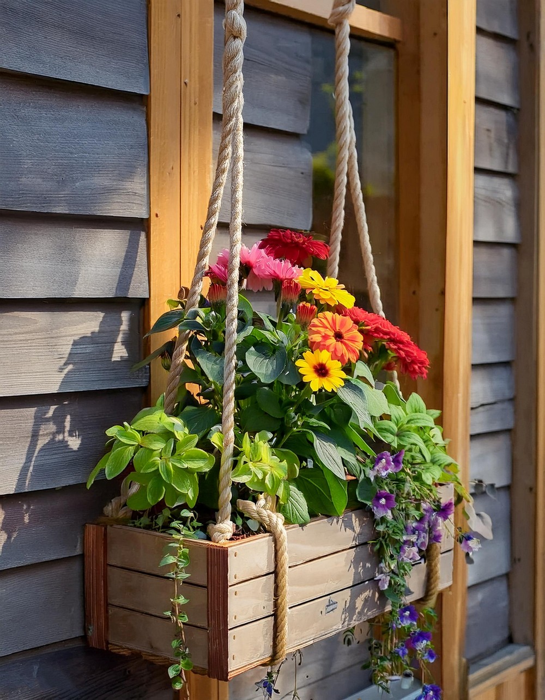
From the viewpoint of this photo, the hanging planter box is 1.41 m away.
